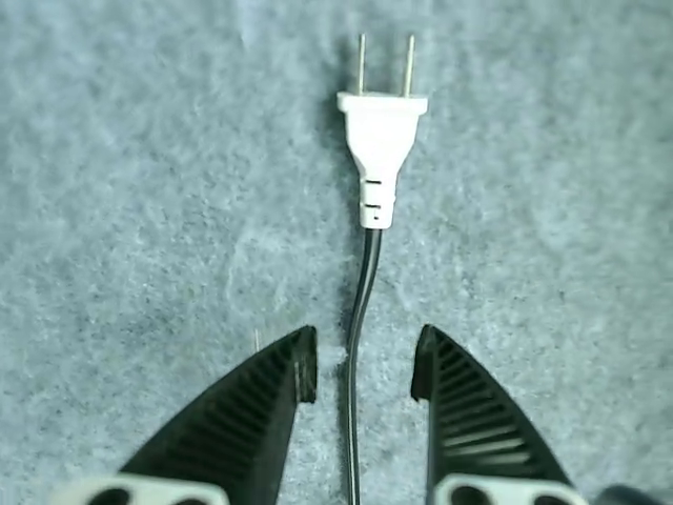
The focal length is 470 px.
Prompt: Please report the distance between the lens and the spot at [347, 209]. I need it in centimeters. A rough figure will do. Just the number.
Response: 15

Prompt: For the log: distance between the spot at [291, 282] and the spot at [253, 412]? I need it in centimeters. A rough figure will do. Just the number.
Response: 7

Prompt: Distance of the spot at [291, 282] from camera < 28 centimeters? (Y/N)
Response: Y

